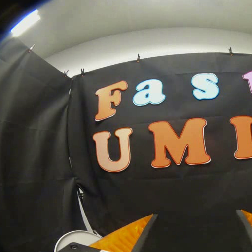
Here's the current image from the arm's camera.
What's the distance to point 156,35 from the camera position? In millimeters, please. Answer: 2200 millimeters.
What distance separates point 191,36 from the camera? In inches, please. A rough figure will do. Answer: 79 inches.
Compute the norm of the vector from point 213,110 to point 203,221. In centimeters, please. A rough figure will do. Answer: 89 centimeters.
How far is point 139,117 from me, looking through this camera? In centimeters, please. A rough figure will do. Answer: 120 centimeters.
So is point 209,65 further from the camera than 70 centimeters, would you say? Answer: Yes.
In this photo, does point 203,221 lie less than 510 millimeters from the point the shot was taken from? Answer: No.
